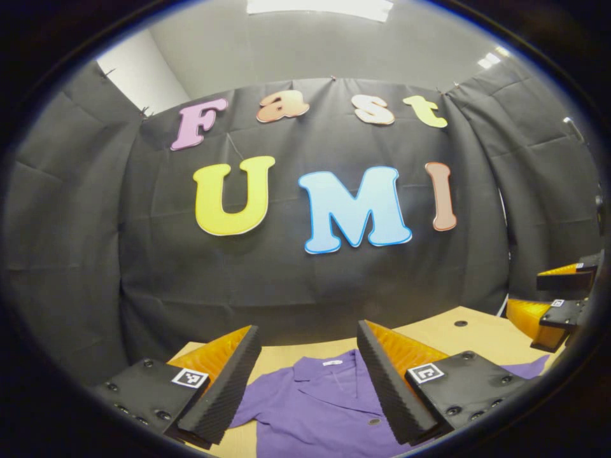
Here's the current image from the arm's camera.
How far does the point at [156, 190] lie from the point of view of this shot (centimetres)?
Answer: 73.7 cm.
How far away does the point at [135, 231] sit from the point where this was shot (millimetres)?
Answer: 690 mm.
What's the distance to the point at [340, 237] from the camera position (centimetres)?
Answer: 66.6 cm.
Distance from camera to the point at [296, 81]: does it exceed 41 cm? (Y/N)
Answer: Y.
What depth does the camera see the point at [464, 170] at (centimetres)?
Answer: 71.1 cm.
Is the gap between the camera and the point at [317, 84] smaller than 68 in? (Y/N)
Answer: Y.
